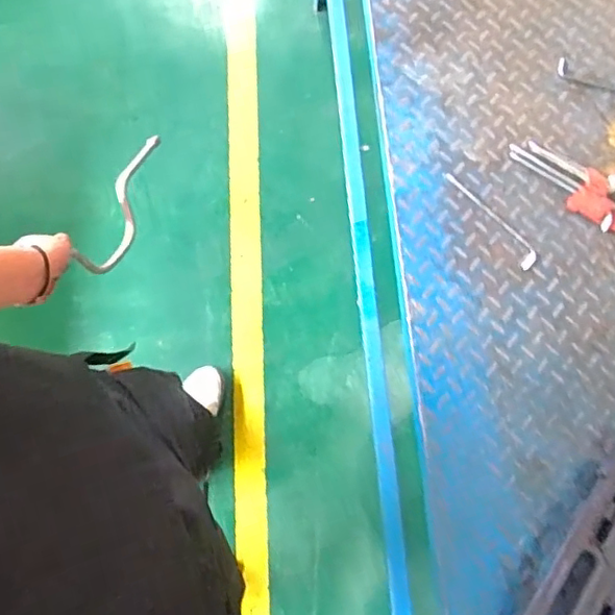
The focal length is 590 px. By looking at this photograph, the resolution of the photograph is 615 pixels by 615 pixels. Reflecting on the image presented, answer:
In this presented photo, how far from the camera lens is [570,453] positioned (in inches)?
33.40

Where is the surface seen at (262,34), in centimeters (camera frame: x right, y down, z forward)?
(-13.8, -82.8, 178.2)

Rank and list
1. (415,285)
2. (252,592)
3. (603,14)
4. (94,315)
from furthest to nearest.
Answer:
(94,315) > (252,592) > (603,14) > (415,285)

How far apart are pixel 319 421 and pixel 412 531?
355 mm

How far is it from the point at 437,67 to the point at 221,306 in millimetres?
866

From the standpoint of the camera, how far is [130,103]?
1691mm

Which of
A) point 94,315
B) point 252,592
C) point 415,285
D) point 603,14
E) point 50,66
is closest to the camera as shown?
point 415,285

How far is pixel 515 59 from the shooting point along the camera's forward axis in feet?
3.269

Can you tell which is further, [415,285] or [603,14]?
[603,14]

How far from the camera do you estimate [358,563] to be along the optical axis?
1505 millimetres

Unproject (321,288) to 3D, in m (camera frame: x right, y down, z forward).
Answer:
(0.038, -0.053, 1.620)

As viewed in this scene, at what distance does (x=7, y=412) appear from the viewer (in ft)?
1.049

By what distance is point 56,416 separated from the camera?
0.360 m

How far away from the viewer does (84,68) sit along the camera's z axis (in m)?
1.754

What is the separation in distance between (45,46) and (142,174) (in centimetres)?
54.2

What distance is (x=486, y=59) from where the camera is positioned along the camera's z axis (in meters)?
0.993

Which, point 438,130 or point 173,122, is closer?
point 438,130

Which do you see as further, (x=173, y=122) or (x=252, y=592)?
(x=173, y=122)

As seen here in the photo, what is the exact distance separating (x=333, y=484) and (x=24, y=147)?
1.272 meters

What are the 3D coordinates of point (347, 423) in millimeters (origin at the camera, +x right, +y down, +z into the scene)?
(106, 308, 1579)

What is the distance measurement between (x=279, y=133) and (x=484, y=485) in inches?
47.61

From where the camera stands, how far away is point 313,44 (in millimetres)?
1691

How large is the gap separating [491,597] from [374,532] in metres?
0.741
